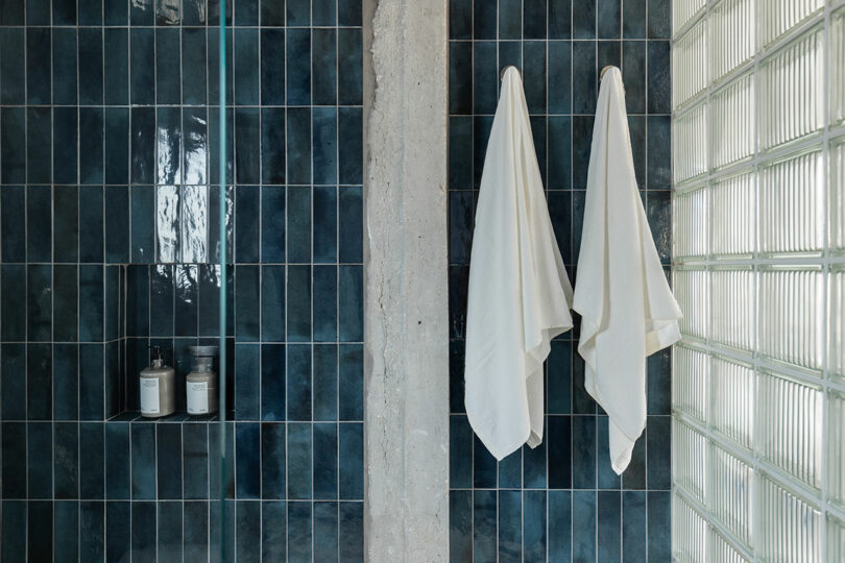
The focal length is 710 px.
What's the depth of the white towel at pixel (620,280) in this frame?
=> 1.90 metres
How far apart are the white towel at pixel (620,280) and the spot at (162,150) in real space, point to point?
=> 1.17 metres
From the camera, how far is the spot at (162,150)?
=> 1.43 metres
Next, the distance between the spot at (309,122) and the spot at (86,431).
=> 1.22 metres
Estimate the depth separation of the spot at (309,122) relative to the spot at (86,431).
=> 0.88 metres
